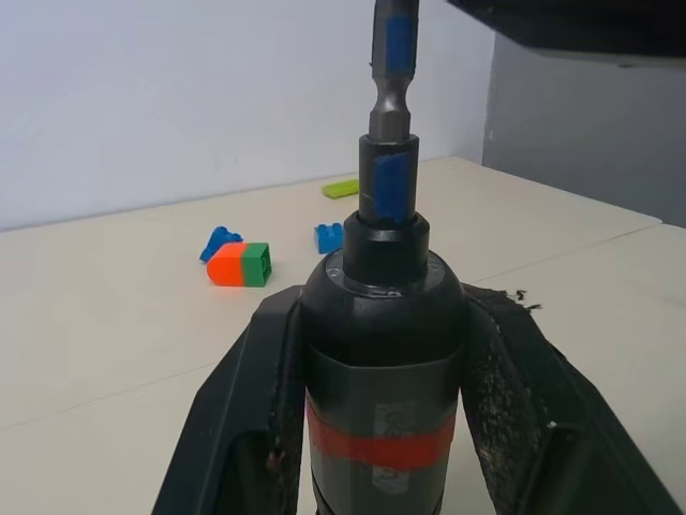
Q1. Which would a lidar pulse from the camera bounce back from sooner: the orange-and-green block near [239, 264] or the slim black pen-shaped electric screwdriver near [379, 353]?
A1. the slim black pen-shaped electric screwdriver

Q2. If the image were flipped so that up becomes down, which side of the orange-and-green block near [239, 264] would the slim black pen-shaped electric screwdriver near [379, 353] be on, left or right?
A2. right

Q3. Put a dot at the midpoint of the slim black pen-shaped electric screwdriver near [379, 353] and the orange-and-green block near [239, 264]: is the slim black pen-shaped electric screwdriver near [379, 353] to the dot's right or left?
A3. right

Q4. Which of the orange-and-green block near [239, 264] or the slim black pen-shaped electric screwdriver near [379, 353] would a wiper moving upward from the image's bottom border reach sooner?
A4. the slim black pen-shaped electric screwdriver

